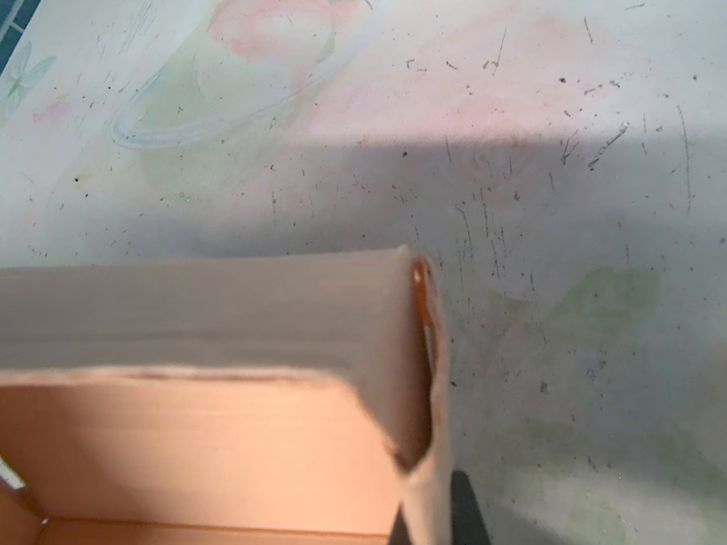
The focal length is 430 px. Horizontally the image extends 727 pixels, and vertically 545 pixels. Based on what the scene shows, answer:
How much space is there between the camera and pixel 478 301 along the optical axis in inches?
8.06

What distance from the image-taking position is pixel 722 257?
0.506ft

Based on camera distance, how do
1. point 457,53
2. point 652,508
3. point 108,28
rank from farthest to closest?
point 108,28 > point 457,53 > point 652,508

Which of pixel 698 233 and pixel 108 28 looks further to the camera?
pixel 108 28

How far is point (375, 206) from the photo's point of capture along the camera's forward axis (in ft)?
0.831

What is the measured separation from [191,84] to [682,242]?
389 mm

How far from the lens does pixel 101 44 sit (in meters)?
0.507

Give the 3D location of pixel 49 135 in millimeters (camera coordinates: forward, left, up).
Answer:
(495, 315, 134)

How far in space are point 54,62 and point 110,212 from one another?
0.280 meters

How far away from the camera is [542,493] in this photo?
16.9 cm

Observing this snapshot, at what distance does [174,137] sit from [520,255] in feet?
1.009

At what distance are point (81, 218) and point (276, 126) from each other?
207 mm

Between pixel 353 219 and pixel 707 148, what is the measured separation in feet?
0.601

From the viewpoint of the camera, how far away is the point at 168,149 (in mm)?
379

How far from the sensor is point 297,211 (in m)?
0.284

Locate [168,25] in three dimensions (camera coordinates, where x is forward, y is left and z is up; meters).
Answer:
(0.446, 0.185, 0.227)

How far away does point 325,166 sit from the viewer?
0.284 meters

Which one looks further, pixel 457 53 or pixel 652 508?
pixel 457 53

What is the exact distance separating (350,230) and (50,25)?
22.48 inches

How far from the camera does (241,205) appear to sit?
0.314m

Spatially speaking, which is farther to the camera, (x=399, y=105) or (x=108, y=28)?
(x=108, y=28)

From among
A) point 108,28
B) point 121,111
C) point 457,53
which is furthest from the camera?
point 108,28

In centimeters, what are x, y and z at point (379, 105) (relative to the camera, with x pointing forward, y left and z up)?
(27.5, -1.2, 10.1)
